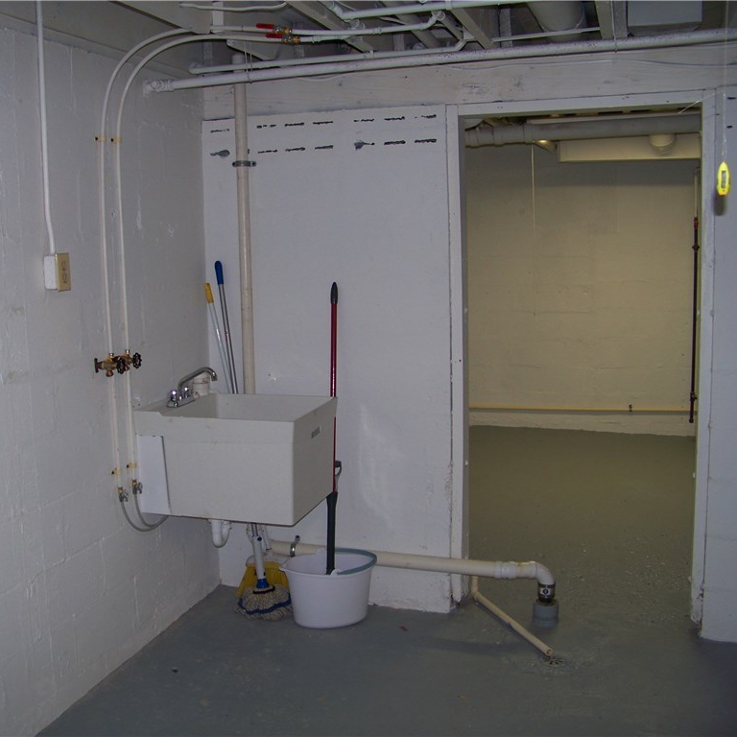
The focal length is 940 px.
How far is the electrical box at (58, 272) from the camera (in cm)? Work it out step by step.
Edges: (57, 252), (57, 291)
Real span ~ 12.1 cm
Apparent span = 291 - 252 = 39 px
Distance from the camera = focal length * real span / apparent span = 940 * 12.1 / 39 = 291.6 cm
